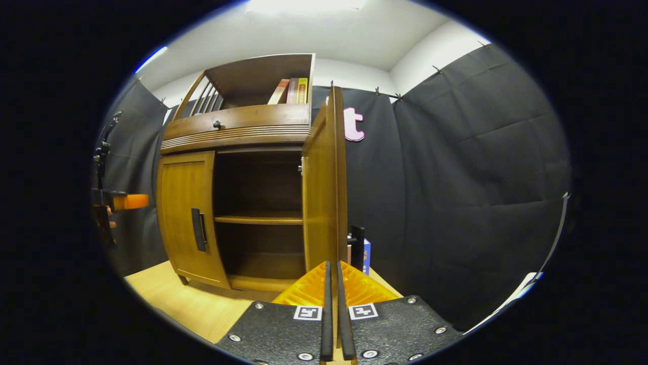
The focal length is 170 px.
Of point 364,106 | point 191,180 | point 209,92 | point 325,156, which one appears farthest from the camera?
point 364,106

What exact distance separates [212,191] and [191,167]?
124 mm

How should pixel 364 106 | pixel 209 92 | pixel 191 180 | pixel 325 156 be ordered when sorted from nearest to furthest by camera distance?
pixel 325 156, pixel 191 180, pixel 209 92, pixel 364 106

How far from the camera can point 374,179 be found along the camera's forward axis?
0.95 meters

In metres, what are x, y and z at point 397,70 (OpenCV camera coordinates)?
(1.002, -1.826, 1.535)

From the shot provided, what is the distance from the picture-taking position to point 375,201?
3.082 ft

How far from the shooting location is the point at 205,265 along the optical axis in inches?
14.59

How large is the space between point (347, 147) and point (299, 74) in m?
0.57

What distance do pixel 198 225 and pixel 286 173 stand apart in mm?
519

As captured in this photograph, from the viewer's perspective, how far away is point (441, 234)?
65.1 cm

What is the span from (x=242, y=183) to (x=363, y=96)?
1.09 m

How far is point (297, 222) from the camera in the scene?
0.44 meters

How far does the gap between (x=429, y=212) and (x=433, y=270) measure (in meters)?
0.38

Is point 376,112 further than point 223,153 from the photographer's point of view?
Yes

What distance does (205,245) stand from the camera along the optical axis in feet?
1.24

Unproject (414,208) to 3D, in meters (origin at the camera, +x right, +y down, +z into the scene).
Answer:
(0.541, 0.154, 0.866)

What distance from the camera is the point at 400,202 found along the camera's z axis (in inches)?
37.15

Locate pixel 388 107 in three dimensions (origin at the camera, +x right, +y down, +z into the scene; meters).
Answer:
(0.480, -0.680, 1.032)

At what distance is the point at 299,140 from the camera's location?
0.42m

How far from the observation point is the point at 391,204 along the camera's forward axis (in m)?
0.94

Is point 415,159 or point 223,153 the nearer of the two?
point 223,153

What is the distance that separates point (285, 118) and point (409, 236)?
0.98 m

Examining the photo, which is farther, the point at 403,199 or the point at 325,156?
the point at 403,199
